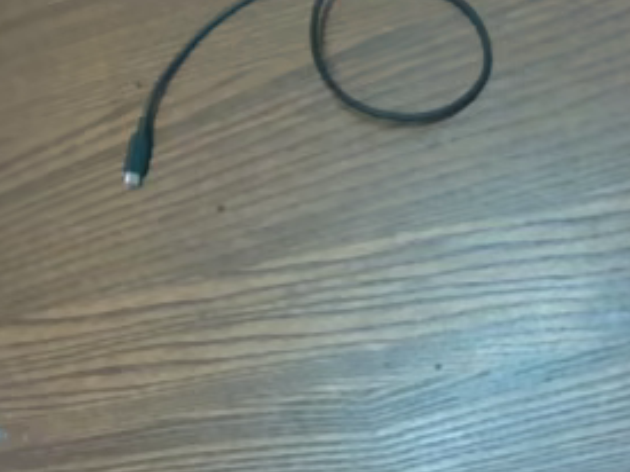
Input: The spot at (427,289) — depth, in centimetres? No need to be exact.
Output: 36
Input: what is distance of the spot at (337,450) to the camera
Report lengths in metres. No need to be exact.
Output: 0.36
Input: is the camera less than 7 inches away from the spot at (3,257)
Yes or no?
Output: No
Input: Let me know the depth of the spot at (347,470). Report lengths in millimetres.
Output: 351
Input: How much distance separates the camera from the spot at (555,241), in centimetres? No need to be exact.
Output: 35
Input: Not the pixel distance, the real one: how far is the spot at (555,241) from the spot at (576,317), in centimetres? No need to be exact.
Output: 4
